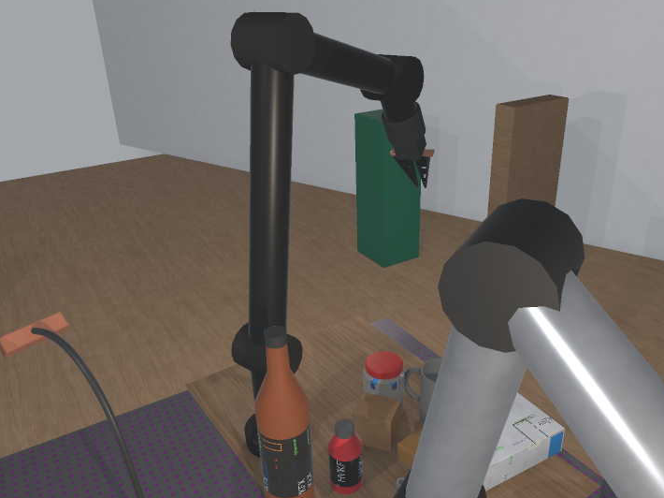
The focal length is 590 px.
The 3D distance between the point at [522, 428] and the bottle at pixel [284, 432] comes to 404 millimetres.
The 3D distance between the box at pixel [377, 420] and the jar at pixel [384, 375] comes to 80 millimetres.
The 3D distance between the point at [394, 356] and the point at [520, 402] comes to 230 millimetres.
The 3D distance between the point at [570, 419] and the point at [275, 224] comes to 531 millimetres.
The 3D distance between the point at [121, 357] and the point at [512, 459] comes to 1892 millimetres.
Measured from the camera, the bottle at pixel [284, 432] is 812 millimetres away.
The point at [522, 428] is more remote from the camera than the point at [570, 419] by 544 millimetres.
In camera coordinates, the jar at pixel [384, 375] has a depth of 1018 millimetres.
